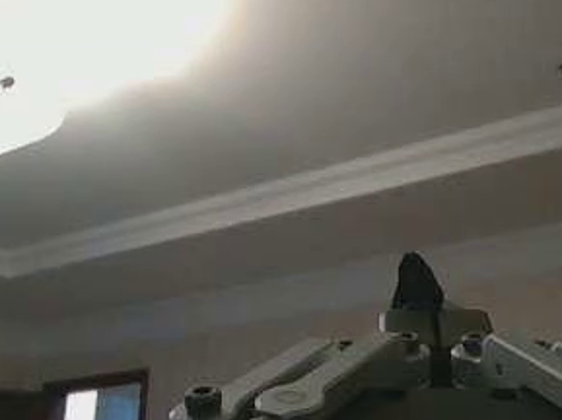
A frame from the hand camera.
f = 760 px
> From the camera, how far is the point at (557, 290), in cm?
317.6 cm.
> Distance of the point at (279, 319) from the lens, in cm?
388.0 cm.
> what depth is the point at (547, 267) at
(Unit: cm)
322.8 cm.
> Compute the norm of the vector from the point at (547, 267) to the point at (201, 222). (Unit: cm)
149.5 cm.
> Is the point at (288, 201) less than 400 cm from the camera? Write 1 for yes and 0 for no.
1
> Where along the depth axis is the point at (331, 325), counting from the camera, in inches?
149.7 in.
